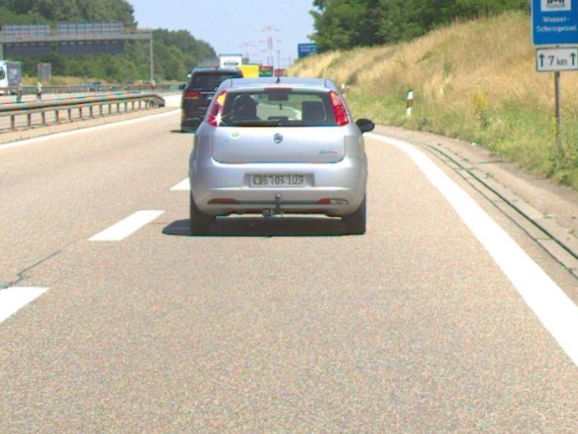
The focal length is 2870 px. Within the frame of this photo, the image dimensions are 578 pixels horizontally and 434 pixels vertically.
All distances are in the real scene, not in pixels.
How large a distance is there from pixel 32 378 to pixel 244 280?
6336 millimetres

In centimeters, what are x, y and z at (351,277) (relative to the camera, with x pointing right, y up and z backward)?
(46, -44, -2113)

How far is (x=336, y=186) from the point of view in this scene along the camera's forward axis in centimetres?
2520

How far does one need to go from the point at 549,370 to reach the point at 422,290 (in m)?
4.96

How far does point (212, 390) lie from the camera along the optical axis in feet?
45.2

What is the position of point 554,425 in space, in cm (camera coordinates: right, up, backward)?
(116, -90, -1259)

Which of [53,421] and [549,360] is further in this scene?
[549,360]

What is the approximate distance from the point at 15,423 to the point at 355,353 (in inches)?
130

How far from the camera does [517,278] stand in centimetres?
2080

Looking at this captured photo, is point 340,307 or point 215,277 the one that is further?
point 215,277

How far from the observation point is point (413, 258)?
2337 centimetres

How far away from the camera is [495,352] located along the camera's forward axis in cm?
1566

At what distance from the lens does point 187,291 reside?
1958 centimetres

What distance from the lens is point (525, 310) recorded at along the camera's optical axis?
1822 cm

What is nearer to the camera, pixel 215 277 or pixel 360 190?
pixel 215 277

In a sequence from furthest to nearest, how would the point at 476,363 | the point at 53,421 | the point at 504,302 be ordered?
the point at 504,302 > the point at 476,363 > the point at 53,421

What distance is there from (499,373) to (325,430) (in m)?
2.43

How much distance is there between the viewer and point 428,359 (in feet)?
50.2

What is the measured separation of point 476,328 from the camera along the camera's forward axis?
17.1 m

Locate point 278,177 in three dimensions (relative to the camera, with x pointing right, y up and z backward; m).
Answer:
(-0.09, 0.34, -25.22)

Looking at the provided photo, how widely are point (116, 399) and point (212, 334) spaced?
324 centimetres

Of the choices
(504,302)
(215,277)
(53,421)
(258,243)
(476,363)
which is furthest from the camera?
(258,243)

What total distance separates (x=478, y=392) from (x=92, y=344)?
2910mm
